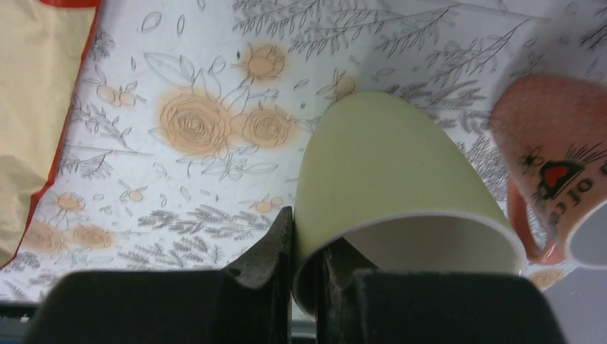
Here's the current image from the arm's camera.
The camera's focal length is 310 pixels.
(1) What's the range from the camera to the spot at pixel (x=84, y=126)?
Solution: around 176 mm
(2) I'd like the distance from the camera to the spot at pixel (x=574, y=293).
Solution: around 342 mm
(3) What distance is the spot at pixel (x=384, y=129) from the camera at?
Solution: around 123 mm
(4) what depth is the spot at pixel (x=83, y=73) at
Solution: around 156 mm
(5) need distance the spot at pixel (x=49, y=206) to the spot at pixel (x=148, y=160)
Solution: around 89 mm
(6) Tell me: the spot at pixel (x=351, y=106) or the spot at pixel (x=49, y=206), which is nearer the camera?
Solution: the spot at pixel (x=351, y=106)
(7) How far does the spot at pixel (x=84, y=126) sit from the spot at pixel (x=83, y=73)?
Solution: around 34 mm
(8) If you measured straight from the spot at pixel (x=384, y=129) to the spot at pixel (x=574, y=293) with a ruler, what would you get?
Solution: around 377 mm
